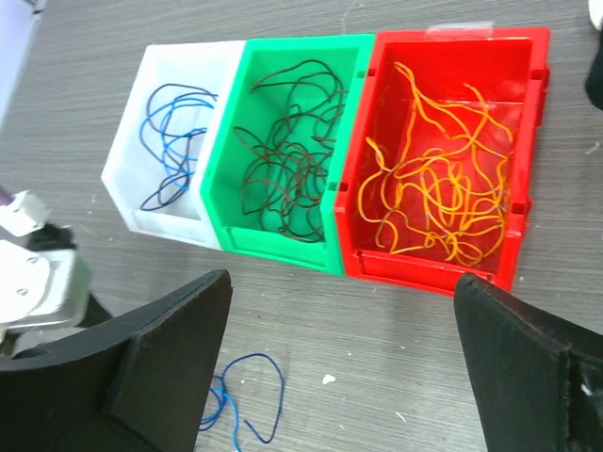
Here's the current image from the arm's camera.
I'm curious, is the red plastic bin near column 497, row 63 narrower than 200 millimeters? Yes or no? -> Yes.
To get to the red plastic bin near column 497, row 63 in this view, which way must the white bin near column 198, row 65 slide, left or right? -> Right.
